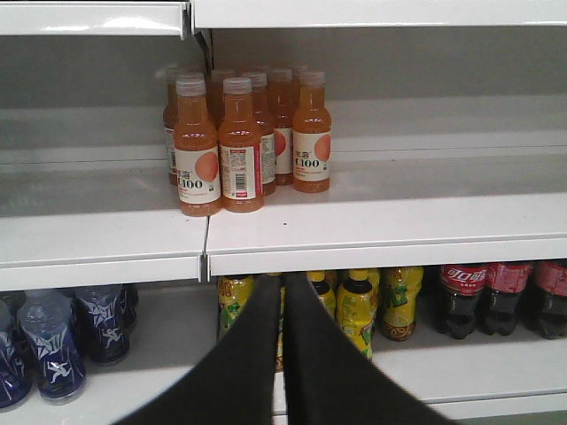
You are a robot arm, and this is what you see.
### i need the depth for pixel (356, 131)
87.7 cm.

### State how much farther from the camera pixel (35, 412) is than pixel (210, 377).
62.1 cm.

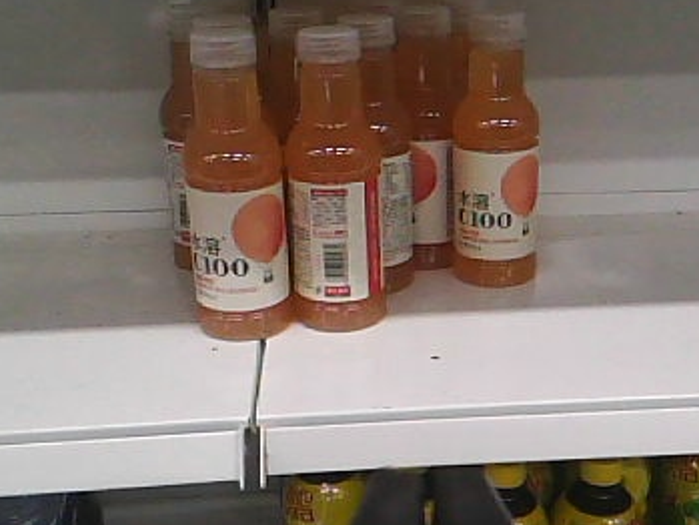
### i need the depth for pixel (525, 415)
56.8 cm.

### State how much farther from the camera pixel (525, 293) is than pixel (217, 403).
13.5 cm.

